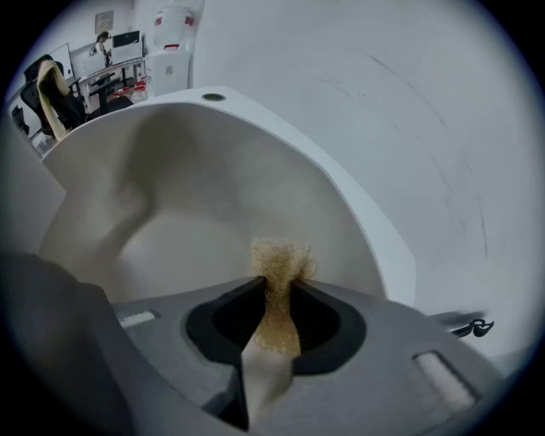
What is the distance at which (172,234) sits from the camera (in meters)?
0.116

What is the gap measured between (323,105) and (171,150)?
0.443 m

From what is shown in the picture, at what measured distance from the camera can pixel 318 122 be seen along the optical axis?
0.344m

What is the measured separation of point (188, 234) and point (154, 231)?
1.56 inches

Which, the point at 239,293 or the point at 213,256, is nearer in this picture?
the point at 239,293

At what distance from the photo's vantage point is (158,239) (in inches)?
4.28

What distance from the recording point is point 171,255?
0.357 ft

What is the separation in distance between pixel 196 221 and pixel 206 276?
58mm

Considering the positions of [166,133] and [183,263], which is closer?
[166,133]

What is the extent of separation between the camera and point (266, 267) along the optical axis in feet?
0.390

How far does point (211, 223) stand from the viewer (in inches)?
5.17

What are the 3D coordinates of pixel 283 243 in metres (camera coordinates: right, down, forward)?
(0.010, 0.029, 0.125)

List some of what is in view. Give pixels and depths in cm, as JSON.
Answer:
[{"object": "tan scrubber", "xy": [282, 255], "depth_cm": 12.2}]

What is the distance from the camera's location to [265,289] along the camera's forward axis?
0.109 m

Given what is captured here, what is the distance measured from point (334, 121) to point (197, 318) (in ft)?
1.617

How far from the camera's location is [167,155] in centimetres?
9.7

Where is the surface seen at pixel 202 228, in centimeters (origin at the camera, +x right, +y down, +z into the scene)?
(-7.7, 1.6, 12.8)

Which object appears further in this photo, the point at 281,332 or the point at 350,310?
the point at 281,332
